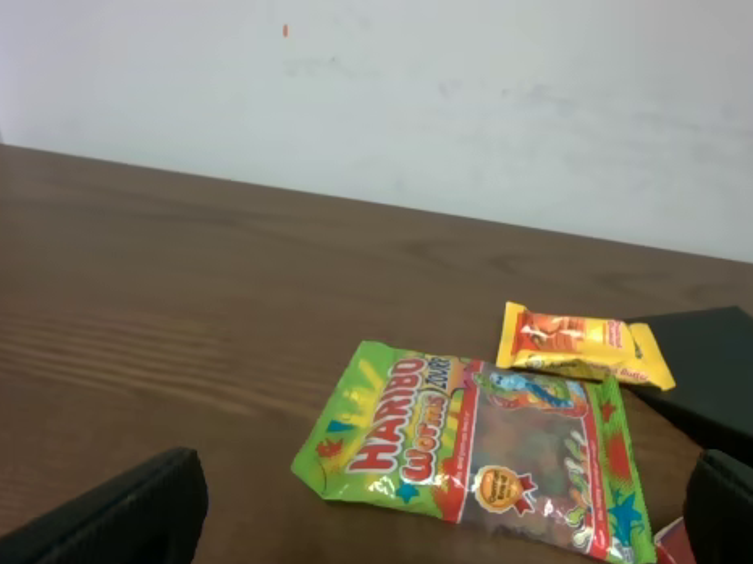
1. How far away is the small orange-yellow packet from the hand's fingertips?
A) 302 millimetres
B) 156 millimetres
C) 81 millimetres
A
